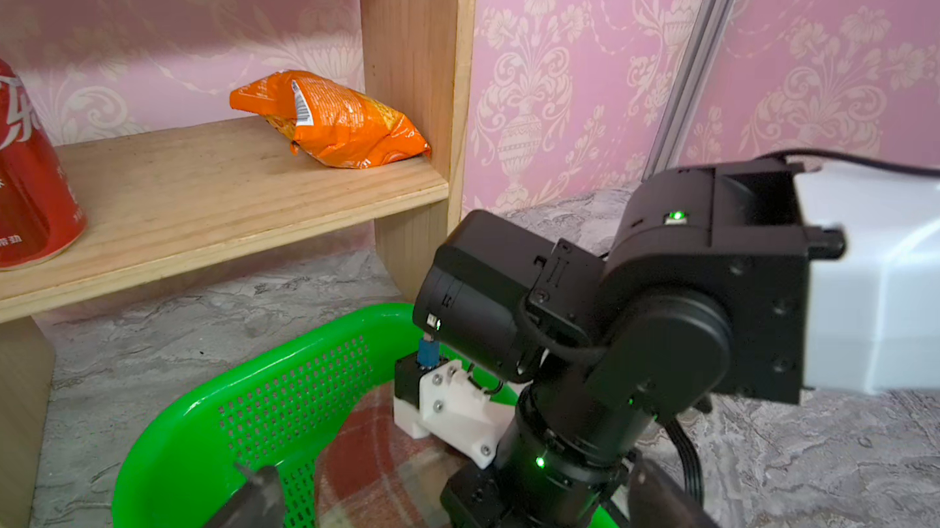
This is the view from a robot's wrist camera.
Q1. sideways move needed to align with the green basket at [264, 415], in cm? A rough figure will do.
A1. 16 left

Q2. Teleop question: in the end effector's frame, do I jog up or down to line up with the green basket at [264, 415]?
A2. down

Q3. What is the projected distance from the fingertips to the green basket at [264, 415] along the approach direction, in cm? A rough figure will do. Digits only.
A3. 20

